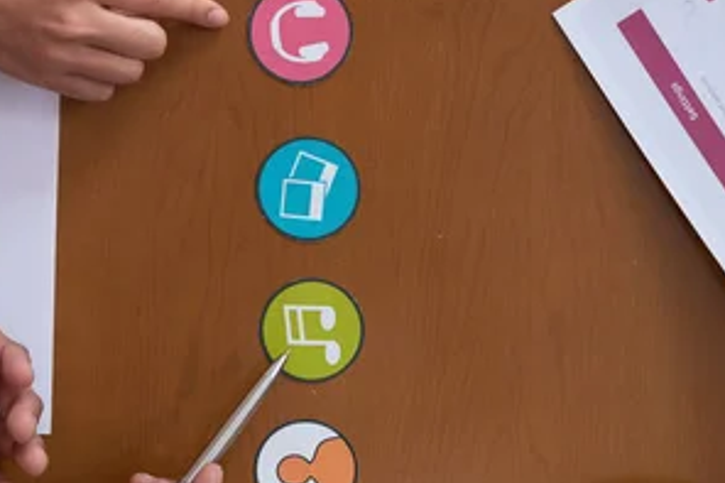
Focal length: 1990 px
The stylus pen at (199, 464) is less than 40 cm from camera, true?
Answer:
no
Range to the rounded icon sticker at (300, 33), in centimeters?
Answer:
98.1 cm
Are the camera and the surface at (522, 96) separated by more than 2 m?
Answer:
no
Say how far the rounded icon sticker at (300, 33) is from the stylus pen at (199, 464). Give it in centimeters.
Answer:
21.4 cm
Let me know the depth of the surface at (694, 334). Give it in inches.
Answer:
38.5 in
